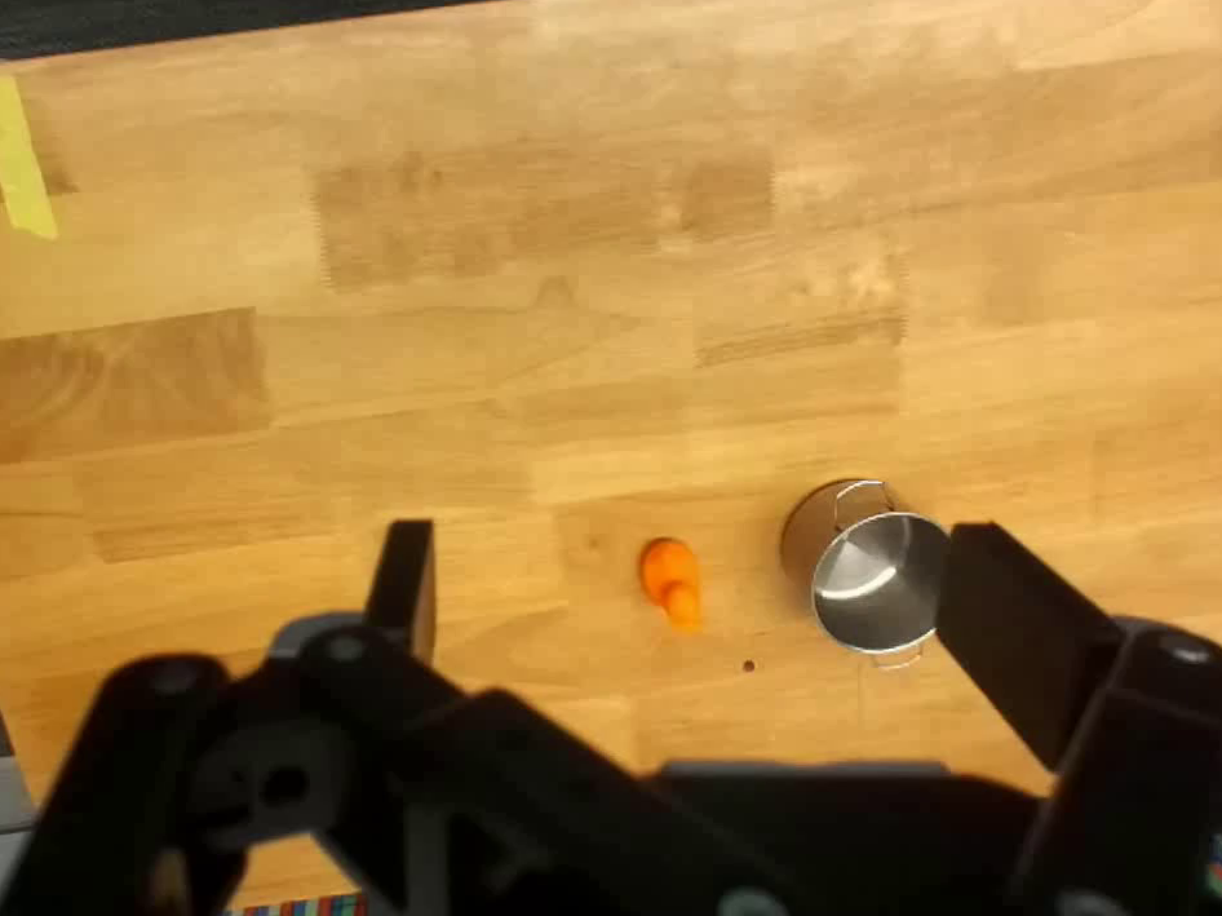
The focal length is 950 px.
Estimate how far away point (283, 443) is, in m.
0.595
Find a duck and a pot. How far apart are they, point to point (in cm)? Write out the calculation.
Duck: at (672, 579), depth ≈ 60.8 cm
Pot: at (805, 543), depth ≈ 61.7 cm
Offset across the image ≈ 9.1 cm
Depth offset = 61.7 - 60.8 = 0.9 cm
Distance = √(offset across the image² + depth offset²) = √(9.1² + 0.9²) = 9.1 cm
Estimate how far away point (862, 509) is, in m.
0.611
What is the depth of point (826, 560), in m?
0.637
